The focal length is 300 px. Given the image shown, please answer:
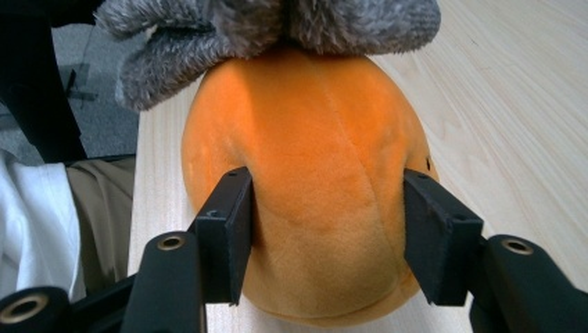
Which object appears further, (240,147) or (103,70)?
(103,70)

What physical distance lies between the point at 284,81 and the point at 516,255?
7.5 cm

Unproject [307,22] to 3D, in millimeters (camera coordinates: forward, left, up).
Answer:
(90, -4, 43)

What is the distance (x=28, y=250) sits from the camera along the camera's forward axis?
0.218 metres

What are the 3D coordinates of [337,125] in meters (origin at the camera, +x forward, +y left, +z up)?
(0.090, -0.013, 0.012)

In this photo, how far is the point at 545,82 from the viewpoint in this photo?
295 millimetres

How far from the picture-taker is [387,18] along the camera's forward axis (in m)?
0.085

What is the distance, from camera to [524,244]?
0.217 ft

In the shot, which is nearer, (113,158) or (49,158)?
(113,158)

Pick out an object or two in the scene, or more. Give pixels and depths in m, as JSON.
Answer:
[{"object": "orange plush toy", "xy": [312, 181], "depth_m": 0.086}, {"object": "tabletop", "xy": [512, 89], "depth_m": 0.286}]

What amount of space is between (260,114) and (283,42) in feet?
0.102

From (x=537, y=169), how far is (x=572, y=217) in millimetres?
40

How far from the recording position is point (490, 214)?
0.206 metres

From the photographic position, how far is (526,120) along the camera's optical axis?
0.263 meters

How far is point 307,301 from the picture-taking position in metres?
0.087

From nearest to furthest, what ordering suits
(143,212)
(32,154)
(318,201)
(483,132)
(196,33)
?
(318,201) < (196,33) < (143,212) < (483,132) < (32,154)

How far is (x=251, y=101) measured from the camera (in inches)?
3.74

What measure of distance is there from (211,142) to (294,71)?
0.122ft
